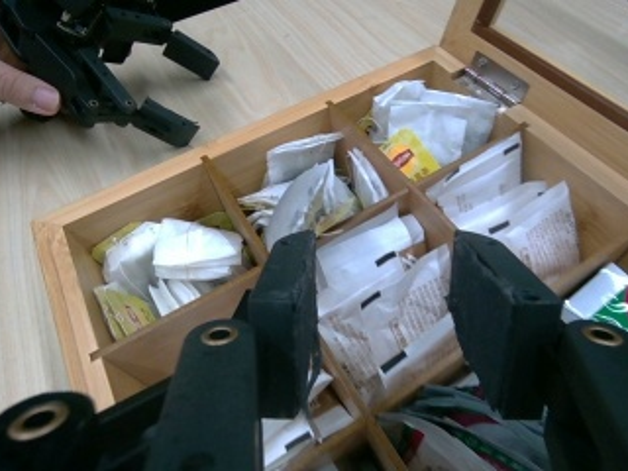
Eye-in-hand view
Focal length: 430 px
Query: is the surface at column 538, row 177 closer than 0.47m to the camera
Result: Yes.
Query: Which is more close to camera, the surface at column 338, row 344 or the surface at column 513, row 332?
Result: The surface at column 513, row 332 is closest.
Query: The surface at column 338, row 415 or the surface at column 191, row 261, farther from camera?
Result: The surface at column 191, row 261 is more distant.
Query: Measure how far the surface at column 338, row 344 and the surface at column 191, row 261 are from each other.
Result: I'd say 0.076m.
